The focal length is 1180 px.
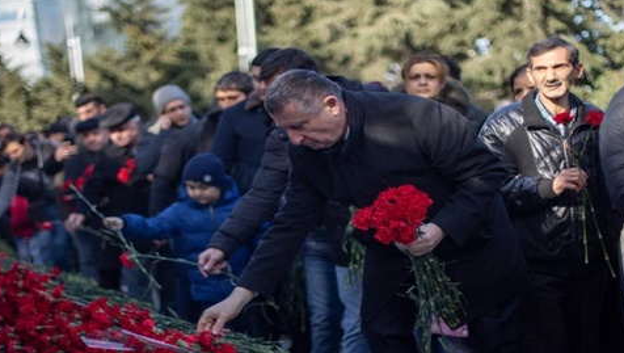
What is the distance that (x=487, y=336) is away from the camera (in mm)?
4985

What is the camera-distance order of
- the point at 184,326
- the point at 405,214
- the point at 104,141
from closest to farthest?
the point at 405,214 < the point at 184,326 < the point at 104,141

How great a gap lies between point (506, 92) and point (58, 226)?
23.7m

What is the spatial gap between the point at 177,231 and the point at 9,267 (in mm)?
1676

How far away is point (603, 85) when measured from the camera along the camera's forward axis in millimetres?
20159

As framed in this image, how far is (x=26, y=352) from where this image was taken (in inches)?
180

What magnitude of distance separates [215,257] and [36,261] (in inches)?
331

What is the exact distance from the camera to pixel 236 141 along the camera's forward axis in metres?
8.01

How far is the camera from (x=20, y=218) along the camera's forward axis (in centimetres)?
1322

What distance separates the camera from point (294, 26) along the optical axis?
1655 inches

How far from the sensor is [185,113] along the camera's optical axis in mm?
9825

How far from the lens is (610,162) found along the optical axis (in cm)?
431

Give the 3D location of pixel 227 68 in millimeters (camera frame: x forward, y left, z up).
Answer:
(48213, 3448, 4383)

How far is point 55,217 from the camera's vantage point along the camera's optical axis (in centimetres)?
1342

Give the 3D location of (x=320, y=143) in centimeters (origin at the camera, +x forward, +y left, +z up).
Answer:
(471, -3, 13)

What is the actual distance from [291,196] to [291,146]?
0.22 metres

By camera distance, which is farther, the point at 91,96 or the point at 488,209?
the point at 91,96

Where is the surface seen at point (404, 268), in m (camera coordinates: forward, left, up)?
(4.98, -0.39, -0.39)

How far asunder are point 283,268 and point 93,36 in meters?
74.8

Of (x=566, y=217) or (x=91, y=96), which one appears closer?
(x=566, y=217)

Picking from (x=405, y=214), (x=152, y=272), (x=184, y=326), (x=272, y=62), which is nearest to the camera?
(x=405, y=214)

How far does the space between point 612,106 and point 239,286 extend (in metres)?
1.69

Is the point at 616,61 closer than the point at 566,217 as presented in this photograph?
No
